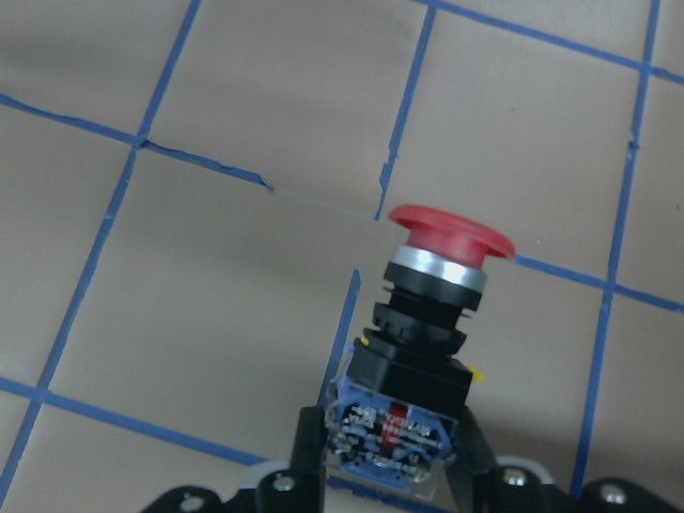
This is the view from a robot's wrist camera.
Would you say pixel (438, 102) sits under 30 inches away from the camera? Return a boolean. true
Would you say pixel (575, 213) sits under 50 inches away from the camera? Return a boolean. true
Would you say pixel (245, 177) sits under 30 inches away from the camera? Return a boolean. true
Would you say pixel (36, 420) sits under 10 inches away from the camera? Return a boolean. false
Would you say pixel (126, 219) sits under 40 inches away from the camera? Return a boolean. true
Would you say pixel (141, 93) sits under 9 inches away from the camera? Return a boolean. false
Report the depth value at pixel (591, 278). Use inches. 19.1 inches
